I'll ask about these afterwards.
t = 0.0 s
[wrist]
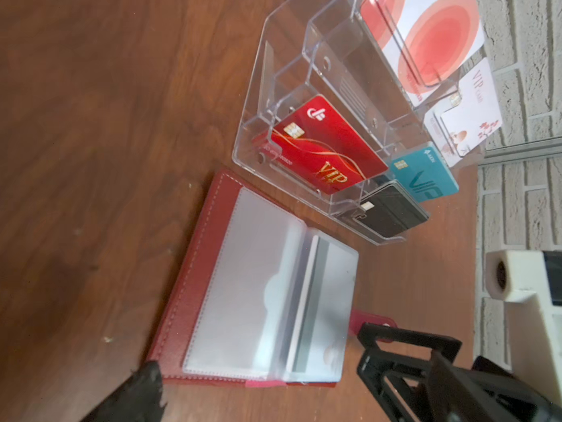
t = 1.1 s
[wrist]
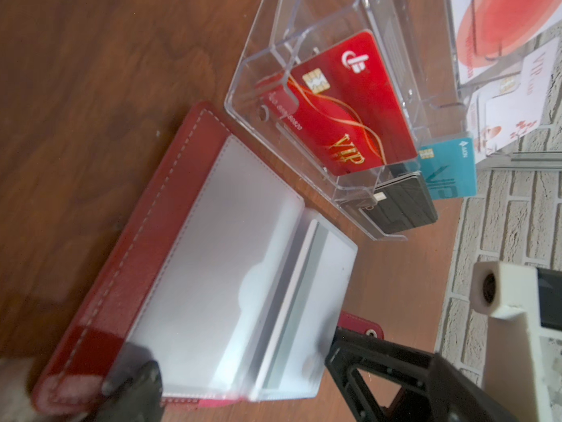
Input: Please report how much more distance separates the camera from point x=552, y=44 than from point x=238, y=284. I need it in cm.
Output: 3.1
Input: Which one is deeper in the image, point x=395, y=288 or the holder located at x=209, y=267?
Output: point x=395, y=288
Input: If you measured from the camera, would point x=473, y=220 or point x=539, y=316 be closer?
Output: point x=539, y=316
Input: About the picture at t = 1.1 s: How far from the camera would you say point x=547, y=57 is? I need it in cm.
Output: 15.6
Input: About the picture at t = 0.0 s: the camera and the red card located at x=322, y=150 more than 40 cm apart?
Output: No
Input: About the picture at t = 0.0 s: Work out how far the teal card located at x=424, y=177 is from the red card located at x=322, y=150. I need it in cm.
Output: 11.6
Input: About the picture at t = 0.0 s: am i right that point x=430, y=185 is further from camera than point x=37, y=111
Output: Yes
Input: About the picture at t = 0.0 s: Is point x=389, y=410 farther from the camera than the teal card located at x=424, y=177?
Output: No
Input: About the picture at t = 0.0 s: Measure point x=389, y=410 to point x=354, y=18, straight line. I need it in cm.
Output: 20.1
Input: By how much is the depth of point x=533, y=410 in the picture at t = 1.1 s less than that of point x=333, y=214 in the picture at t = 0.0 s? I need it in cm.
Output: 10.4
